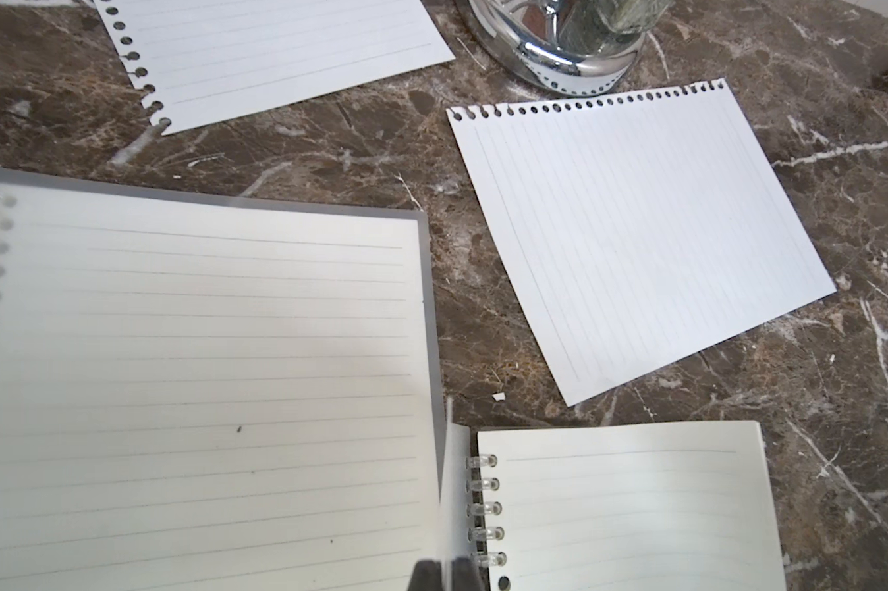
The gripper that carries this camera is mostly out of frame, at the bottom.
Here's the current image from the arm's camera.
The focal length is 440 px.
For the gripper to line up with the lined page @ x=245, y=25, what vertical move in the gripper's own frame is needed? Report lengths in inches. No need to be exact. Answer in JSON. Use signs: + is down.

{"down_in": -5}

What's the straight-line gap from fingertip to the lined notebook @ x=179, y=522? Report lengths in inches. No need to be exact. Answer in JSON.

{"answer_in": 5}

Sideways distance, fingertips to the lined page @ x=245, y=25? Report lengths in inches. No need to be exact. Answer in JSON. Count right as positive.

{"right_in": -4}

